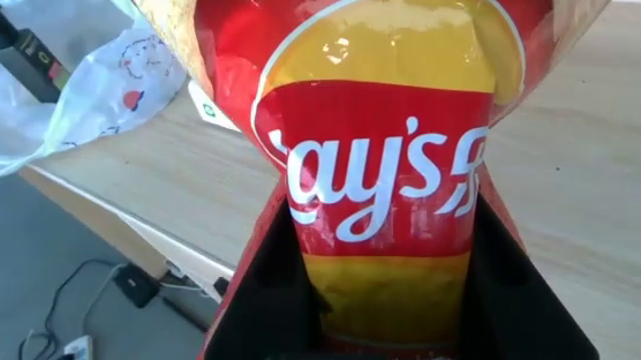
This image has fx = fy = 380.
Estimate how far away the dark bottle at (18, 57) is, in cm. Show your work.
Physical size ≈ 6.4 cm
Edge pixels: (7, 70), (37, 38)
Apparent size = √((37 - 7)² + (70 - 38)²) = 44 px
Distance from the camera = focal length · physical size / apparent size = 380 · 6.4 / 44 = 55.3 cm
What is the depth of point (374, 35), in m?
0.065
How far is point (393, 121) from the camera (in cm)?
6.8
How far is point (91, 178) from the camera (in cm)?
47.1
